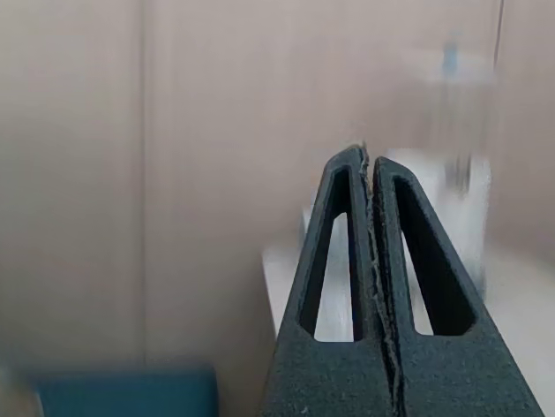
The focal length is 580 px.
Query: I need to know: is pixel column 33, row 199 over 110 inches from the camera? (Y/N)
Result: N.
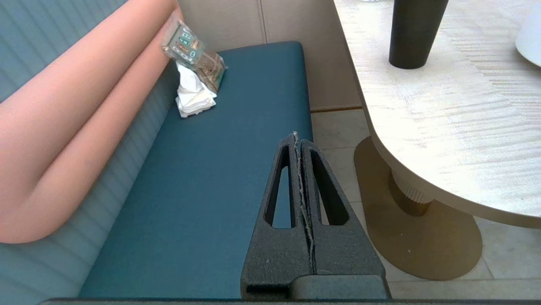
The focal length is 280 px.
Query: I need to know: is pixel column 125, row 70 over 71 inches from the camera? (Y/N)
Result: N.
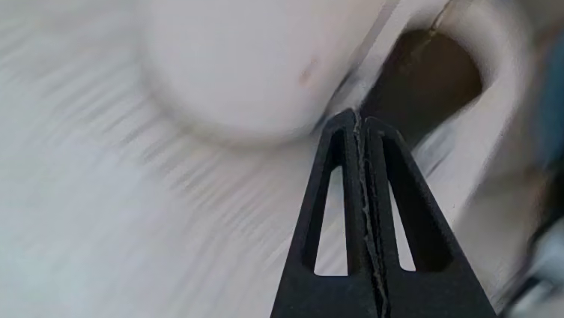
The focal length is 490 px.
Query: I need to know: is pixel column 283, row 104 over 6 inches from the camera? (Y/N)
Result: Y.
